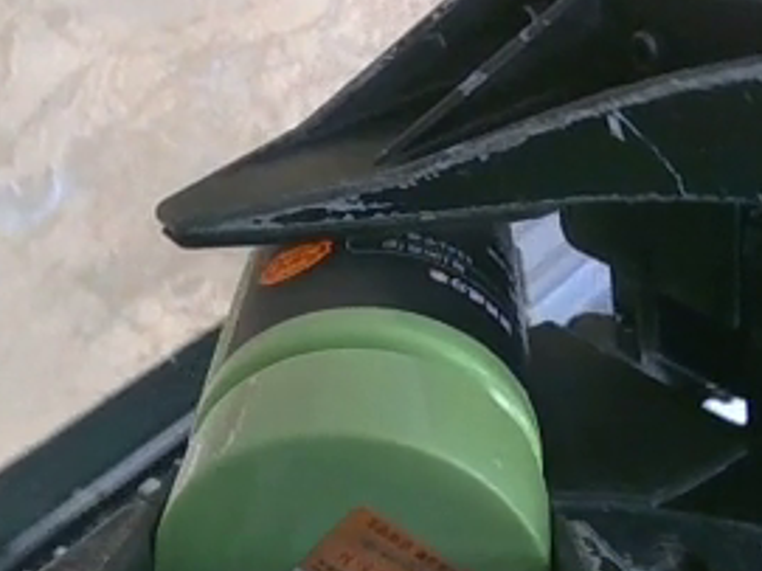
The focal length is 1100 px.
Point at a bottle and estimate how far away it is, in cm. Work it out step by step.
Position in the image: (355, 527)
Opposite edges: (170, 499), (540, 474)
Size in pixels = √((540 − 170)² + (499 − 474)²) = 371 px
Physical size ≈ 4.5 cm
Depth = focal length × physical size / size in pixels = 1100 × 4.5 / 371 = 13.3 cm
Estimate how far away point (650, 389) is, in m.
0.206
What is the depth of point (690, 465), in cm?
18.5
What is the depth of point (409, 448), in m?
0.124
